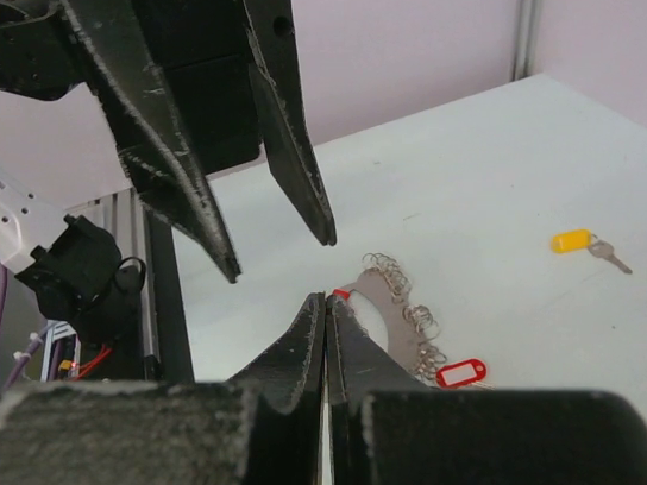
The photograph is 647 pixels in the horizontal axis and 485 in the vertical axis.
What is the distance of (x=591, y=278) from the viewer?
0.492 meters

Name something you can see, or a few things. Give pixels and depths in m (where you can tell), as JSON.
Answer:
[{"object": "red tag", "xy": [462, 373], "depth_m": 0.435}, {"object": "yellow key", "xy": [573, 241], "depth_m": 0.523}, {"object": "keyring", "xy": [402, 302]}]

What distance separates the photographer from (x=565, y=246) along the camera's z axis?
522mm

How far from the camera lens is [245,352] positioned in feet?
1.644

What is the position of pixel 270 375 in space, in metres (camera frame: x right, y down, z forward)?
(-0.009, 0.024, 0.083)

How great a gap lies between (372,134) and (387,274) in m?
0.318

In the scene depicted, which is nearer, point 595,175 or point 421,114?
point 595,175

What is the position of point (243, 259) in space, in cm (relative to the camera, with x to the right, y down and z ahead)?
(-10.5, 2.3, 61.0)

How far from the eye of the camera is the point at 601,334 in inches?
17.40

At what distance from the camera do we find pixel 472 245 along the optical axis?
55.8 centimetres

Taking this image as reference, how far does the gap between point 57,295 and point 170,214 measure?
327 millimetres

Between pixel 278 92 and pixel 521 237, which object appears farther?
pixel 521 237

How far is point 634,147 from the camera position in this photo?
639 mm

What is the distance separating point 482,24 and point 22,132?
75.8cm

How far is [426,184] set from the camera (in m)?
0.657

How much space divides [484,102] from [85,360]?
0.715 metres

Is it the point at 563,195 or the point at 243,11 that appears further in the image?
the point at 563,195

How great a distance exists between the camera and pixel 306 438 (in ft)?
0.163
